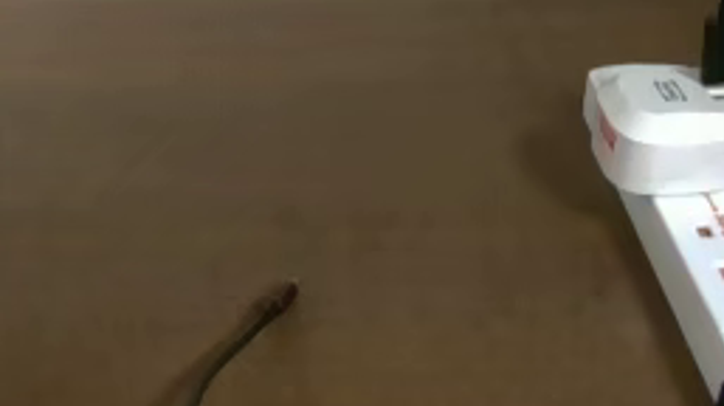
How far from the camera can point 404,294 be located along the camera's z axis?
0.36m

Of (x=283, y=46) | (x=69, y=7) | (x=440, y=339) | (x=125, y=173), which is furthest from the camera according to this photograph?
(x=69, y=7)

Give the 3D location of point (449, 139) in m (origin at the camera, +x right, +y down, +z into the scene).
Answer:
(0.041, -0.032, 0.448)

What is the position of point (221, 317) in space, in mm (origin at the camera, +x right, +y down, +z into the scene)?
(-54, 42, 352)

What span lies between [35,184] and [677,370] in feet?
0.92

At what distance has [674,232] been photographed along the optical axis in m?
0.35

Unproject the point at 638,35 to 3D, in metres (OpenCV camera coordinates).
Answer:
(0.158, -0.097, 0.534)

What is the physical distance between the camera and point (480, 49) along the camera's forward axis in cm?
52.2

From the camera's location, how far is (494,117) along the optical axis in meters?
0.47

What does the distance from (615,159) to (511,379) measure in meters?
0.10

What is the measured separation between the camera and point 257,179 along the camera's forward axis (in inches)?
16.60

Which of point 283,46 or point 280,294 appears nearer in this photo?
point 280,294

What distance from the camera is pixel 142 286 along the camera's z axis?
0.36m

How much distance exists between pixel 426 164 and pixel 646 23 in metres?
0.20

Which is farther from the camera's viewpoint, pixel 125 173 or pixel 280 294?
pixel 125 173

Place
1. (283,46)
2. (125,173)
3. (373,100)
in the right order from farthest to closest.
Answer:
(283,46)
(373,100)
(125,173)

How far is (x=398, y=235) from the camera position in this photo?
39.1 centimetres

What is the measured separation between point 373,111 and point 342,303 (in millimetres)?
140

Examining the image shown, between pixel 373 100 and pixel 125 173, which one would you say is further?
pixel 373 100

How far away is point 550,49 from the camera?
0.52 metres

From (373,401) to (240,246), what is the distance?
9.5cm

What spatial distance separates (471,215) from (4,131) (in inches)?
9.42

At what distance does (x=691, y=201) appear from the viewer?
1.189ft
